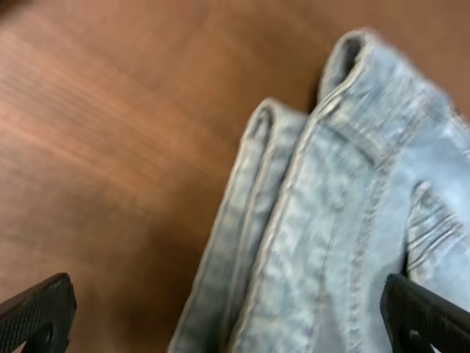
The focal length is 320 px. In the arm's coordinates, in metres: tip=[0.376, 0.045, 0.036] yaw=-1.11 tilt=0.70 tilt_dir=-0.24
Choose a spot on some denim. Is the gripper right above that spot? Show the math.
Denim: pixel (335, 195)
Where the gripper would land: (173, 259)
Offset right in the image: about 0.092 m
Offset up in the image: about 0.029 m
Image right, in the arm's axes = (cos(yaw), sin(yaw)) = (cos(-1.11), sin(-1.11)) = (0.445, -0.896)
Image up, in the arm's axes = (-sin(yaw), cos(yaw)) = (0.896, 0.445)
Move = offset right * image right + offset up * image up = 0.092 * (0.445, -0.896) + 0.029 * (0.896, 0.445) = (0.067, -0.070) m
New position = tip + move = (0.376, 0.045) + (0.067, -0.070) = (0.443, -0.025) m
Distance to move = sqrt(0.067^2 + (-0.070)^2) = 0.097 m
Lined up (within 0.02 m)? 0.097 >= 0.02, so no
